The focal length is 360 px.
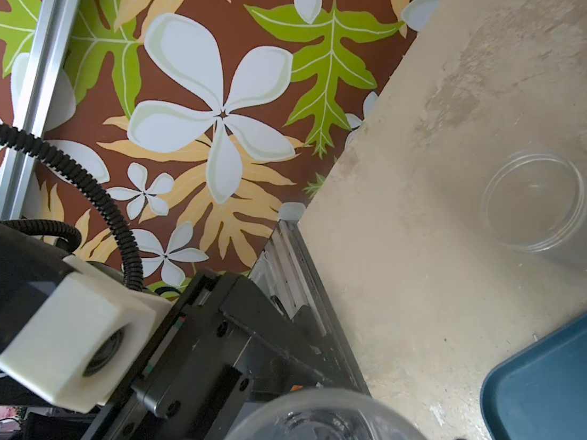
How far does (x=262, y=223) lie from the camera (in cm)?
72.0

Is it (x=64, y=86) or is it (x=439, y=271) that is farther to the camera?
(x=64, y=86)

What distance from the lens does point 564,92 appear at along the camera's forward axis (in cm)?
33.8

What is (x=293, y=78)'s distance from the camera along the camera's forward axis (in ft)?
1.933

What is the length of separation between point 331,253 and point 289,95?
0.247 m

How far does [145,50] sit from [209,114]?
0.360 feet

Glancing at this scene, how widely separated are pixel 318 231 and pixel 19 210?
1.441 feet

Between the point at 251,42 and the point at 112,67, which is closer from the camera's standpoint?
the point at 112,67

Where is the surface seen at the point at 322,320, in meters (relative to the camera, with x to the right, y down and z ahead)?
(0.046, 0.143, 0.532)

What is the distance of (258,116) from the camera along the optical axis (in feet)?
1.983

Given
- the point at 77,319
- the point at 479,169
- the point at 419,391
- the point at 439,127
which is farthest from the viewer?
the point at 439,127

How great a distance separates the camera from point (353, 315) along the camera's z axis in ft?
1.595

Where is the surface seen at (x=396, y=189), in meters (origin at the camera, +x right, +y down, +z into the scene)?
(0.142, -0.037, 0.487)

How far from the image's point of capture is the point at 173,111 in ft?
1.849

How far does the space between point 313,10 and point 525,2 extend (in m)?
0.273

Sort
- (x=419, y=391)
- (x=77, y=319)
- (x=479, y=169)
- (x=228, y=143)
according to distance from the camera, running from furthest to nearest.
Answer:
(x=228, y=143), (x=479, y=169), (x=419, y=391), (x=77, y=319)

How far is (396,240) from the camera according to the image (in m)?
0.459

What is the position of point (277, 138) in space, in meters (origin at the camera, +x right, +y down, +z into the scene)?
(-0.025, -0.127, 0.635)

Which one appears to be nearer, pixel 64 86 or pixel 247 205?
pixel 64 86

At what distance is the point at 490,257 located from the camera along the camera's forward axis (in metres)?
0.348

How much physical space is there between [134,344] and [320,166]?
1.928 ft

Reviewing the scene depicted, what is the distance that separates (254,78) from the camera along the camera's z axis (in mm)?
573

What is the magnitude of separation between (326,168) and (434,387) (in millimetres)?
438
